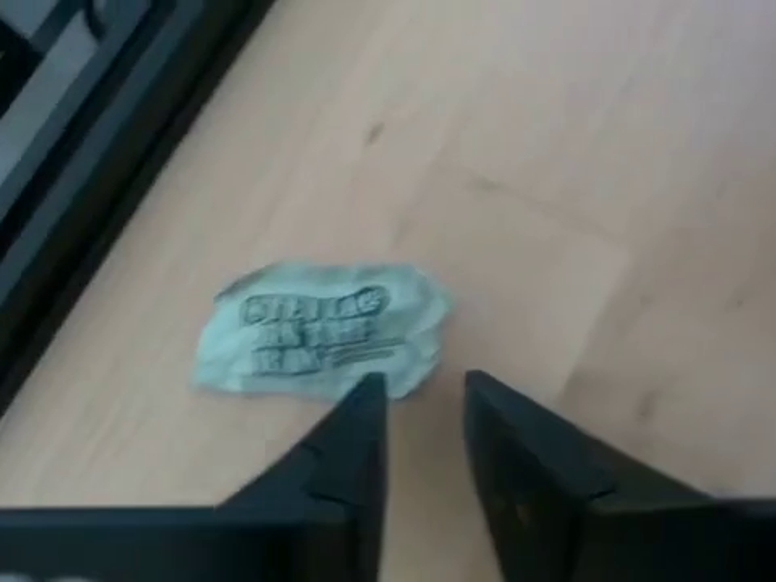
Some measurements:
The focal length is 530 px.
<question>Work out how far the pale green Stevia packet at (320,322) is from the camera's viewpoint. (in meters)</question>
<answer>0.114 m.</answer>
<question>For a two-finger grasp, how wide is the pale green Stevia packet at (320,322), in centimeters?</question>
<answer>2.9 cm.</answer>
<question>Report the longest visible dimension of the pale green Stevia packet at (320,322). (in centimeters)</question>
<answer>5.3 cm.</answer>
